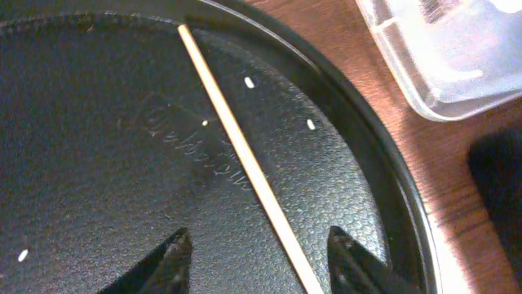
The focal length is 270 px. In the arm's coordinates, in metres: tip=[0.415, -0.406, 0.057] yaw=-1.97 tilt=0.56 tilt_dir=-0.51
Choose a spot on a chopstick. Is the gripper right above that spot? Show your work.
Chopstick: at (245, 154)
Where the gripper would land: (252, 216)
Error right in the picture ≈ -0.004 m
Error up in the picture ≈ 0.035 m
Picture right, in the arm's axes = (cos(yaw), sin(yaw)) = (cos(-1.97), sin(-1.97)) = (-0.389, -0.921)
Picture up, in the arm's axes = (-sin(yaw), cos(yaw)) = (0.921, -0.389)
Move = error right × picture right + error up × picture up = -0.004 × (-0.389, -0.921) + 0.035 × (0.921, -0.389) = (0.034, -0.010) m
New position = tip + move = (0.415, -0.406) + (0.034, -0.010) = (0.449, -0.416) m
Distance to move = √(0.034² + (-0.010)²) = 0.035 m
Lined up (within 0.02 m)? 0.035 ≥ 0.02, so no
